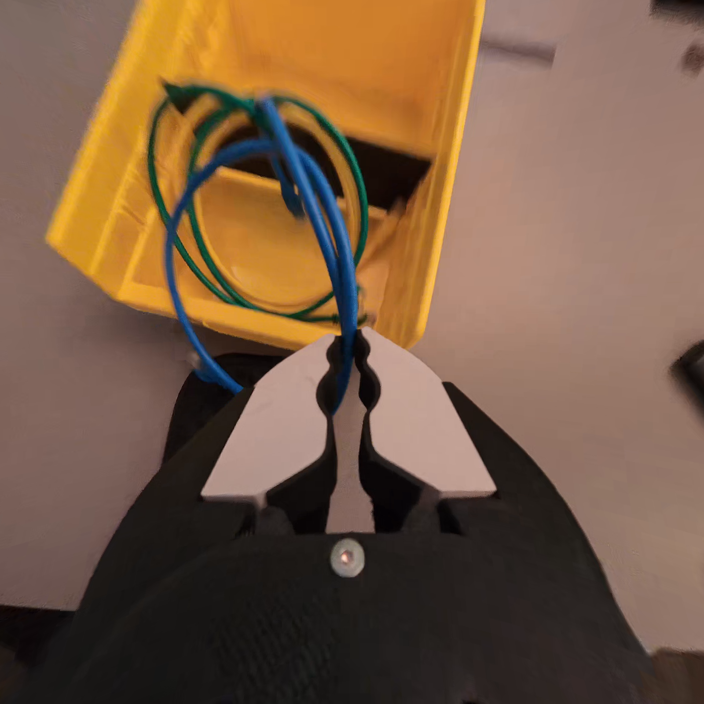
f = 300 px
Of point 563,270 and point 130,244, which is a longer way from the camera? point 563,270
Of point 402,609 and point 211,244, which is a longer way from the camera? point 211,244
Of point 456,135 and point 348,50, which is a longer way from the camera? point 348,50
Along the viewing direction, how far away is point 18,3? 28.8 centimeters
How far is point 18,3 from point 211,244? 32.2 centimeters
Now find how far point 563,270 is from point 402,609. 35.6 centimeters
